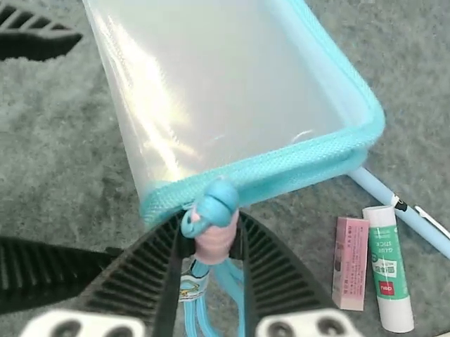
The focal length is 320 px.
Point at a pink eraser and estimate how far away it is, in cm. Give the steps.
Location: (352, 232)
Endpoints: (347, 310), (353, 219)
Apparent size = √((353 - 347)² + (310 - 219)²) = 91 px
Actual size ≈ 5.8 cm
Distance = focal length · actual size / apparent size = 320 · 5.8 / 91 = 20.4 cm
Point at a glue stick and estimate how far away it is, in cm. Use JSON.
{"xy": [392, 294], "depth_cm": 20.8}
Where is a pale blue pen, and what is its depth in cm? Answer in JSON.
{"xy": [425, 226], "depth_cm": 22.3}
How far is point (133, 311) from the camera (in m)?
0.080
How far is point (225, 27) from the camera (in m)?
0.212
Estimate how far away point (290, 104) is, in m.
0.209
